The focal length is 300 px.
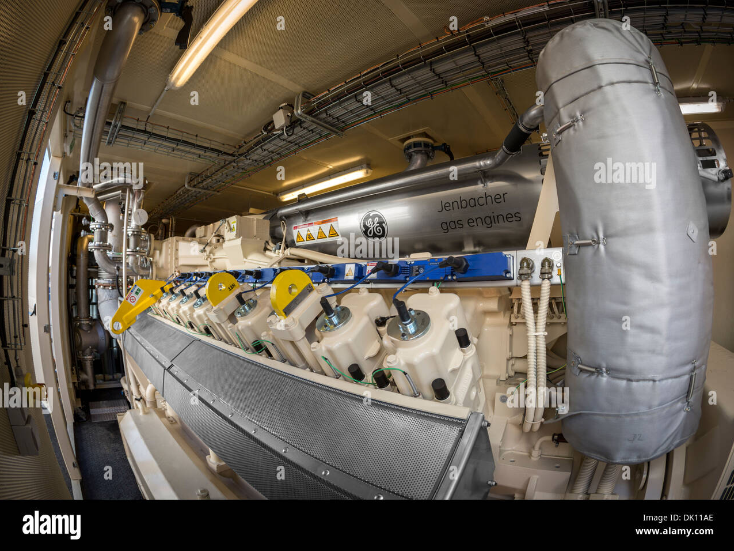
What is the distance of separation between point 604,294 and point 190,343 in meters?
2.50

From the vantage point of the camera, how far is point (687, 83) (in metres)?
2.32

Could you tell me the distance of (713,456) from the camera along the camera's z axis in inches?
38.4

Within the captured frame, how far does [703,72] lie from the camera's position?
219cm

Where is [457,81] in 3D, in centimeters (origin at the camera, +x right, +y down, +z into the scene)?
(62, -133, 203)

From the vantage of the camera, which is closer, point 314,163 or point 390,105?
point 390,105

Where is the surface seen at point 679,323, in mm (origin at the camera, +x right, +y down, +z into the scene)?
(888, 135, 841)

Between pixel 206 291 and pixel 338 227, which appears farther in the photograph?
pixel 338 227

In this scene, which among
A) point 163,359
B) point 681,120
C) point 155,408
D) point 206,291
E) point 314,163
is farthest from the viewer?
point 314,163

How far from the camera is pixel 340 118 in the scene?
8.63 feet

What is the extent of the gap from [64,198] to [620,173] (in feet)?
16.6

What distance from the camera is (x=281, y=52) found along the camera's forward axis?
7.47 ft

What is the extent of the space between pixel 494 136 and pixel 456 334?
3.08 m

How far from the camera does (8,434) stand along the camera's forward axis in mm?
966

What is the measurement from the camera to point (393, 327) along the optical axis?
113 cm

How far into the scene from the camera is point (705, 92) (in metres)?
2.39

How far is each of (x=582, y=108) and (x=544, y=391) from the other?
0.98 m

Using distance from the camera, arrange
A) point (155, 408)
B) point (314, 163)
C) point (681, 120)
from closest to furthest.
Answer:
point (681, 120), point (155, 408), point (314, 163)

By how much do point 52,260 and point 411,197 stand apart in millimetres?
4317

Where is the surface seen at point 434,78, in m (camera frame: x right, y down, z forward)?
(0.46, -1.35, 2.04)

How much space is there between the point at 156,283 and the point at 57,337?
1832 mm

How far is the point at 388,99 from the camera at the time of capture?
2292 mm

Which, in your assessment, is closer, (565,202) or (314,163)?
(565,202)
